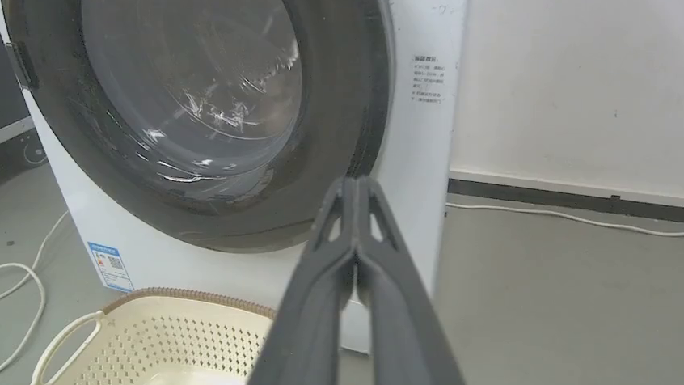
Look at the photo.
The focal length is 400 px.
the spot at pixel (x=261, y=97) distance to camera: 48.1 centimeters
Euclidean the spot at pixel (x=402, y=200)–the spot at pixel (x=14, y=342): 74.5 centimeters
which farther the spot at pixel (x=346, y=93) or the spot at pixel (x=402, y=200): the spot at pixel (x=402, y=200)
